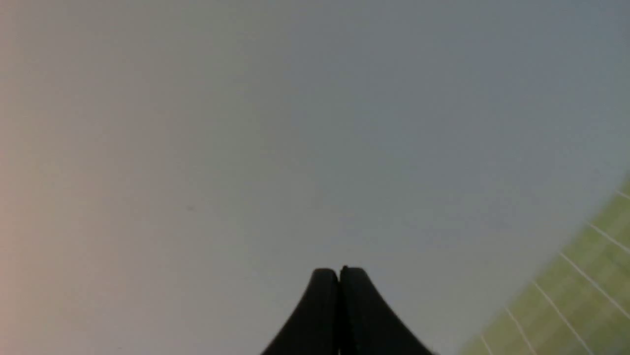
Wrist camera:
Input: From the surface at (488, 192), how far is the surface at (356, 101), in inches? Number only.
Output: 7.3
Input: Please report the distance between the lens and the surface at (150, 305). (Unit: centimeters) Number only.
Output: 57.4
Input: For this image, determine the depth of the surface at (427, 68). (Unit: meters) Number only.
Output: 0.493
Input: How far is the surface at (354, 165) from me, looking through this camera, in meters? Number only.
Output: 0.523
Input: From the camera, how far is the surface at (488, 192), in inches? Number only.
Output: 20.5
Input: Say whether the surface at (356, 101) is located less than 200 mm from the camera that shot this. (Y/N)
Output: N
